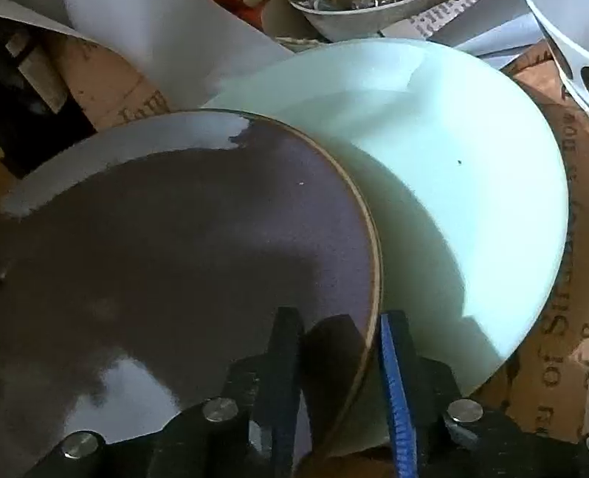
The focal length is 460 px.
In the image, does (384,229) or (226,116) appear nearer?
(384,229)

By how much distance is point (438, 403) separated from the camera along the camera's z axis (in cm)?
8.2

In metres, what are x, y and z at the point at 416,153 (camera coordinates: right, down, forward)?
(0.049, -0.035, 0.178)

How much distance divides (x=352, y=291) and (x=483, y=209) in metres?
0.057

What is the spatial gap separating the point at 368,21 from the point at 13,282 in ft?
0.685

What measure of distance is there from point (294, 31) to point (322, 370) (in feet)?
0.638

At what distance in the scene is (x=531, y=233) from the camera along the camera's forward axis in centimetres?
12.9

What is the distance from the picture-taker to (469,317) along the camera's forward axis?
126mm

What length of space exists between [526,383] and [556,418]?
0.015 m

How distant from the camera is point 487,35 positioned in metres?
0.188

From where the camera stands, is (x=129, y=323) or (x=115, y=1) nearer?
(x=129, y=323)

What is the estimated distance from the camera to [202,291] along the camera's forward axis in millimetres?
161

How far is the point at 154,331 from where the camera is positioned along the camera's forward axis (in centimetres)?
15.9

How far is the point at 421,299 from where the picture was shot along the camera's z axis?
140mm

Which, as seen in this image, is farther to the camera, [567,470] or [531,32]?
[531,32]

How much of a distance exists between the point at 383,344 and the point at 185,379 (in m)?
0.071

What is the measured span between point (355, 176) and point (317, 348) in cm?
8.2

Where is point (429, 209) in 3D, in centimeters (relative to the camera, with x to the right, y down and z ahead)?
(4.9, -1.0, 16.2)

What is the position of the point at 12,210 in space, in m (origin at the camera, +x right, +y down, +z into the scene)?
(-0.141, -0.012, 0.195)

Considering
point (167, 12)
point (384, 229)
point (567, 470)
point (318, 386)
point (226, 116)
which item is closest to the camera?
point (567, 470)

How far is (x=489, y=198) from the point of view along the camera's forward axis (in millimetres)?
148

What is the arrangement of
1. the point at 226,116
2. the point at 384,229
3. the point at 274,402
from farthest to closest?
1. the point at 226,116
2. the point at 384,229
3. the point at 274,402

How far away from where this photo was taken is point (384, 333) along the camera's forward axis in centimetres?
11.0
